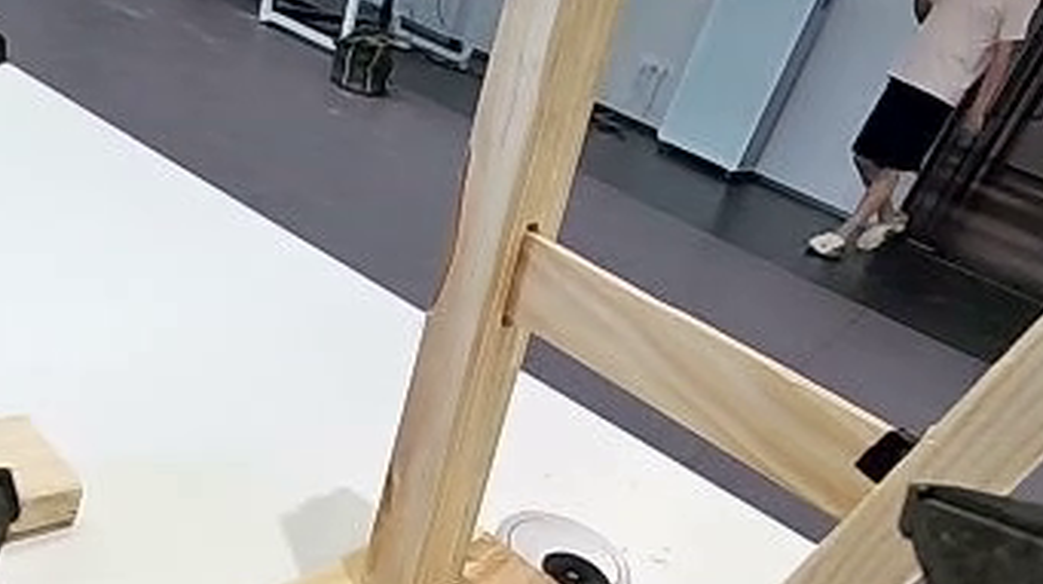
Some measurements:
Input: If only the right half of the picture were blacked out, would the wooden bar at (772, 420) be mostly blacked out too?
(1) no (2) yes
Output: 2
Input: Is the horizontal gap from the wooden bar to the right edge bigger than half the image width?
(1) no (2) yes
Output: 1
